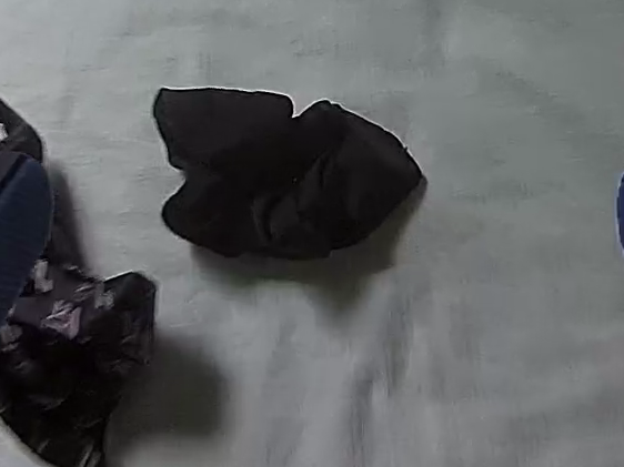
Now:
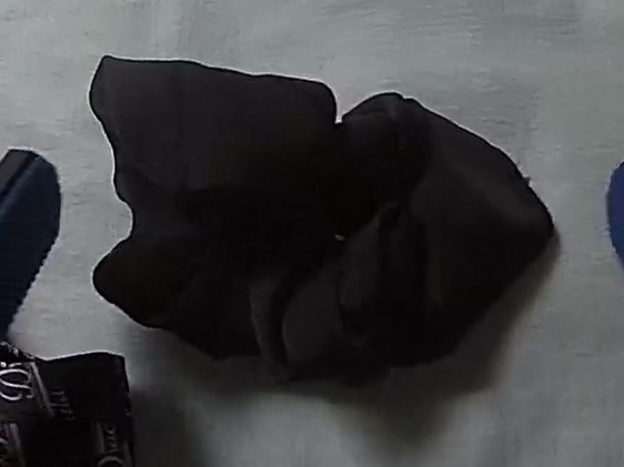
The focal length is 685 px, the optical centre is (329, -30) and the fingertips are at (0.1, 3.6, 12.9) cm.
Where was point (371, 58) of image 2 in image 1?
[317, 83]
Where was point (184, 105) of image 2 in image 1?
[214, 113]
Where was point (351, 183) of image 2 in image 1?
[302, 148]
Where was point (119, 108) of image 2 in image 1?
[175, 117]
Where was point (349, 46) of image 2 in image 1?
[305, 77]
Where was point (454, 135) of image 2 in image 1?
[361, 123]
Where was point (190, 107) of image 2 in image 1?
[216, 113]
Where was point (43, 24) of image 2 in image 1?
[108, 73]
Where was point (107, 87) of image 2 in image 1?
[165, 106]
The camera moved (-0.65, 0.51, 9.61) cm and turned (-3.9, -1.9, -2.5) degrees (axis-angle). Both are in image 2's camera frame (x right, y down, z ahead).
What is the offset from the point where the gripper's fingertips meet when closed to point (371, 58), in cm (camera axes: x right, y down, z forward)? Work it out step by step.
In image 1: (317, 83)
Lens distortion: small
Corrected for the turn = (317, 83) rotated by (3.9, 1.9, 2.5) degrees = (336, 35)
Shift in x = 336 - 371 = -35 px
Pixels from centre = 336 - 329 = 7 px
Depth = (focal length * move right - pixels from centre * move ahead) / shift = (685 * (-0.65) - 7 * 9.61) / (-35) = (-445.25 - 67.27) / (-35) = -512.52 / (-35) = 14.6 cm
Right of the camera = (x - centre x) * depth / focal length = (371 - 329) * 14.6 / 685 = 0.9 cm
Down from the camera = (y - centre y) * depth / focal length = (58 - (-30)) * 14.6 / 685 = 1.9 cm
From the fingertips = (right, down, depth) - fingertips = (0.9, 1.9, 14.6) - (0.1, 3.6, 12.9) = (0.8, -1.7, 1.7) cm
Between the fingers? no
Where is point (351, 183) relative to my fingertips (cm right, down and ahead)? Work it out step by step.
In image 1: (302, 148)
Lens distortion: small
Corrected for the turn = (302, 148) rotated by (3.9, 1.9, 2.5) degrees = (318, 98)
Shift in y = 98 - 183 = -85 px
Pixels from centre = 98 - (-30) = 128 px
Depth = (focal length * move down - pixels from centre * move ahead) / shift = (685 * 0.51 - 128 * 9.61) / (-85) = (349.35 - 1230.08) / (-85) = -880.73 / (-85) = 10.4 cm
Right of the camera ~ 0.3 cm
Down from the camera ~ 3.4 cm
From the fingertips = (right, down, depth) - fingertips = (0.3, 3.4, 10.4) - (0.1, 3.6, 12.9) = (0.2, -0.2, -2.5) cm
Between the fingers? yes
